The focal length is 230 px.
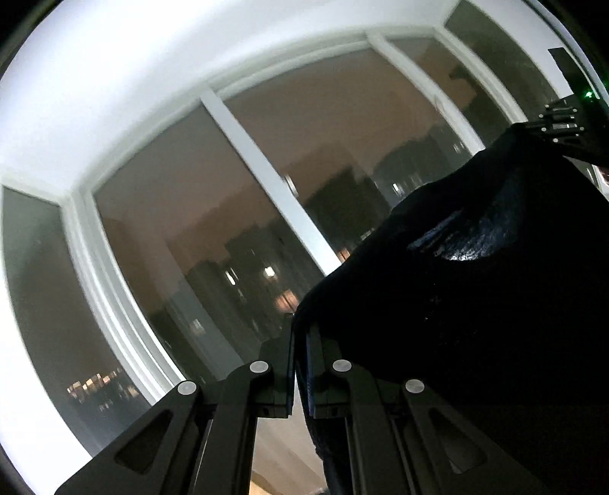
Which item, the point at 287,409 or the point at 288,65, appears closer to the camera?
the point at 287,409

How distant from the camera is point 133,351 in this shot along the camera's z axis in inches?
16.82

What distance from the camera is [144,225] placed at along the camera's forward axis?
1.528 feet

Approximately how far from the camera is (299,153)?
533mm

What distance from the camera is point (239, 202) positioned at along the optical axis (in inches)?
19.54

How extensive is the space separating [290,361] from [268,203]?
0.455 metres

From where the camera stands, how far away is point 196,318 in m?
0.467

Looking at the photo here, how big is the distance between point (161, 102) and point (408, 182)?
0.742 m

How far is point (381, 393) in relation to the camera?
6.1 centimetres

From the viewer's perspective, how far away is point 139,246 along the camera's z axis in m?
0.460

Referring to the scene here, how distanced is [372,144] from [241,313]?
53.5 centimetres

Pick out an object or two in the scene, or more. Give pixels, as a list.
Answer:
- dark navy garment [476,289]

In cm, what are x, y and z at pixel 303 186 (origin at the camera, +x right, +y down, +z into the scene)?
(0.3, -16.0, 52.5)

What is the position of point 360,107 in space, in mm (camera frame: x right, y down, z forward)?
(167, -428, 570)

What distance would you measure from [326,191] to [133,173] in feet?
1.663

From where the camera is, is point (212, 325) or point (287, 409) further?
point (212, 325)

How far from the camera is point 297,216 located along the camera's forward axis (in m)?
0.494

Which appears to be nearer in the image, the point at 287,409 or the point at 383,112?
the point at 287,409
